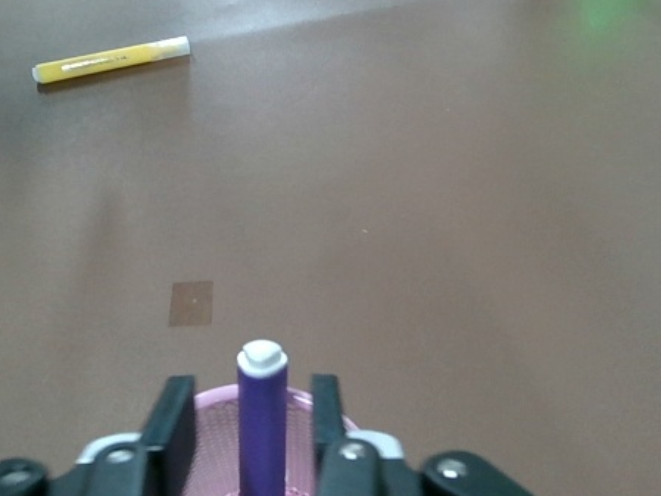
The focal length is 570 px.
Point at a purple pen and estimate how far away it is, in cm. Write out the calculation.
Position in the image: (262, 361)
Endpoints: (239, 439), (284, 439)
Apparent size = 284 − 239 = 45 px
Physical size ≈ 1.3 cm
Depth = focal length × physical size / apparent size = 570 × 1.3 / 45 = 16.5 cm
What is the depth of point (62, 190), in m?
0.39
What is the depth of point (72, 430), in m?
0.28
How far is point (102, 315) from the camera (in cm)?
32.2
